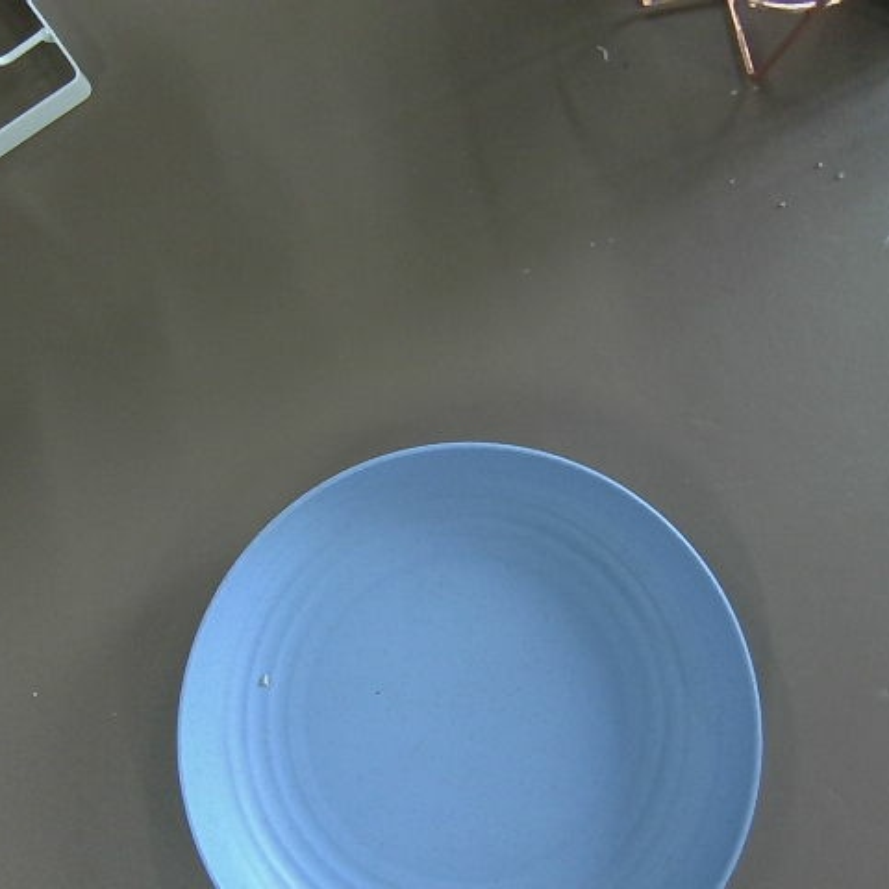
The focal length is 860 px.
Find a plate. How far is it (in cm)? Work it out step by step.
Pixel: (471, 676)
Opposite edges: (186, 665), (752, 665)
Span in pixels = 752 - 186 = 566 px
Actual span ≈ 22.1 cm
Distance from the camera = focal length * actual span / span in pixels = 860 * 22.1 / 566 = 33.6 cm
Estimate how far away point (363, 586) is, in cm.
35.9
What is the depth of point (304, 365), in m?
0.369
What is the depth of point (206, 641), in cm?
33.3
